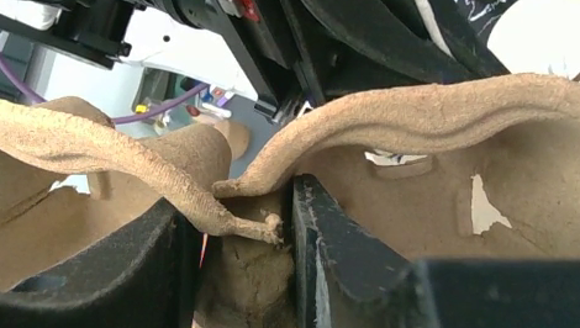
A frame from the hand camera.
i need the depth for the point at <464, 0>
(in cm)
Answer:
I'd say 61.2 centimetres.
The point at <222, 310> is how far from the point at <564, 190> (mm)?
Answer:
They're about 93 millimetres apart.
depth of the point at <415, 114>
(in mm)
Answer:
Somewhere near 122 millimetres.
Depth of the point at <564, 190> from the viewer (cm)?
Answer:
Roughly 14.3 centimetres.
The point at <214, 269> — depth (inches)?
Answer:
Roughly 5.0 inches from the viewpoint.
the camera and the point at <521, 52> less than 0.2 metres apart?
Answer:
no
